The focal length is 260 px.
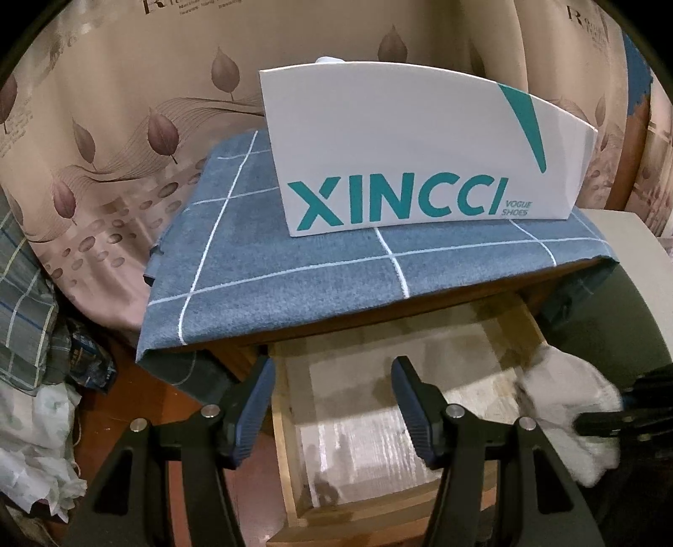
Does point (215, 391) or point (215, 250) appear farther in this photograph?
point (215, 391)

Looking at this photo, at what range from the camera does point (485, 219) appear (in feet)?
0.588

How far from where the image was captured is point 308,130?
0.122m

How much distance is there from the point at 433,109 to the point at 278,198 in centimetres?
15.1

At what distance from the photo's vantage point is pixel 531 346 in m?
0.284

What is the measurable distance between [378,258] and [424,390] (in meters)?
0.085

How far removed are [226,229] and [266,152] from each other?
6.89 inches

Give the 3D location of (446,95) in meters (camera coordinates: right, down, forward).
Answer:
(0.065, -0.109, 0.104)

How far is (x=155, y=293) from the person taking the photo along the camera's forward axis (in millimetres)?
153

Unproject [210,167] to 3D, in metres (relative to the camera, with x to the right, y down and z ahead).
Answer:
(-0.163, -0.165, 0.292)

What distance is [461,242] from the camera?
0.157 meters

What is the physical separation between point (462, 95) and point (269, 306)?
165mm

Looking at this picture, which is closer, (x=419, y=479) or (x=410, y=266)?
(x=410, y=266)

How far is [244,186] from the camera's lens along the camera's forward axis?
0.797 feet

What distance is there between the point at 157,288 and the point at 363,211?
15.7cm

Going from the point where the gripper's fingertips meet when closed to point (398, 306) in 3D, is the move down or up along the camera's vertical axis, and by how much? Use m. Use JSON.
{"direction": "up", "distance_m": 0.026}

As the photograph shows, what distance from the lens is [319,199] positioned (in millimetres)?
158

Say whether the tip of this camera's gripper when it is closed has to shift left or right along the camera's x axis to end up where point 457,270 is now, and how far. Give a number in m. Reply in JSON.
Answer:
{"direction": "right", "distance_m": 0.073}

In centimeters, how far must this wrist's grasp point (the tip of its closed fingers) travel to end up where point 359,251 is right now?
6.7

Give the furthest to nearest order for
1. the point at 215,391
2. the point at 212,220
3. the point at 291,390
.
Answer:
the point at 291,390
the point at 215,391
the point at 212,220

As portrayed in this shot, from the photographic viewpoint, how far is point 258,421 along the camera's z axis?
86 millimetres

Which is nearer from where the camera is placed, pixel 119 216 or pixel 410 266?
pixel 410 266

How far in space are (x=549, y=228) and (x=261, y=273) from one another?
0.810 feet

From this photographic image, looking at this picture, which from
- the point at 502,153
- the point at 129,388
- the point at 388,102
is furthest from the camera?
the point at 129,388

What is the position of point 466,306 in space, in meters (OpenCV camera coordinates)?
(0.224, 0.027, 0.389)

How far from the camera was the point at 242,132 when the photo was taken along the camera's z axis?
0.408m

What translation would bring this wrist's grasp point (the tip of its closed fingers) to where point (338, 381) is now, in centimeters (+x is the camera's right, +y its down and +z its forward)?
(0.9, 8.9, 20.2)
